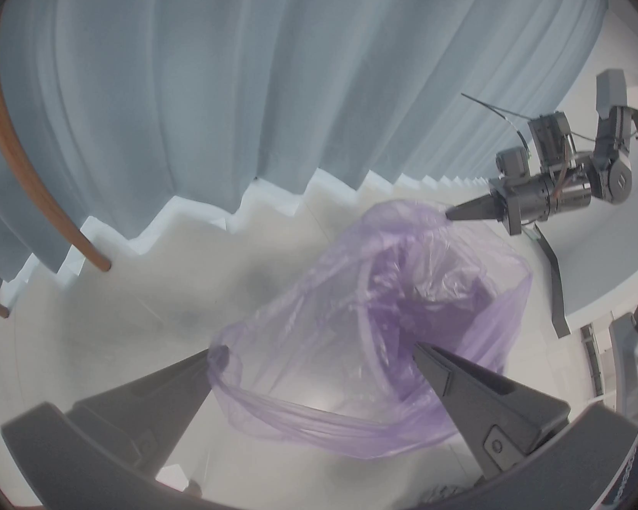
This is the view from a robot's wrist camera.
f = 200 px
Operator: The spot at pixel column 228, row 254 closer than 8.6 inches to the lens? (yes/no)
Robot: no
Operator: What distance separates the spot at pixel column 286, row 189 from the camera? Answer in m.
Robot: 0.474 meters
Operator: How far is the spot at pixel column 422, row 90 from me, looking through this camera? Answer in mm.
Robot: 426 millimeters
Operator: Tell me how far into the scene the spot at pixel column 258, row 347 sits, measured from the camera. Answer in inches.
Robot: 12.4 inches
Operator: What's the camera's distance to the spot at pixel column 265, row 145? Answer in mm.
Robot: 394 millimeters
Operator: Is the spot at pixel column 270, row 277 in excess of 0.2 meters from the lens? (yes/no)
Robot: yes
